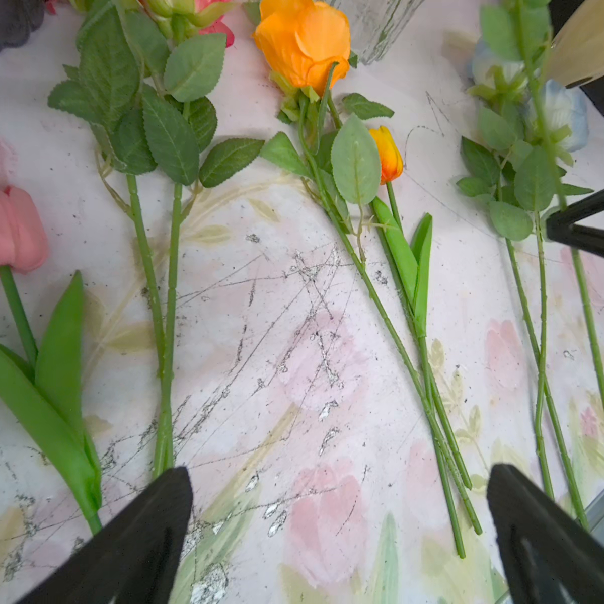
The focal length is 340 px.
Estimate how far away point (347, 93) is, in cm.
31.4
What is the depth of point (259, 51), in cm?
28.1
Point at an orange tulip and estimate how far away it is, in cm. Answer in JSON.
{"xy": [303, 30], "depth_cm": 23.2}
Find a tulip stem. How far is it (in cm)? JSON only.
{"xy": [5, 273], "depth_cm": 17.1}
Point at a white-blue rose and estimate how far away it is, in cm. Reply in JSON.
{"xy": [565, 101], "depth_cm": 37.5}
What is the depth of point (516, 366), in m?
0.343
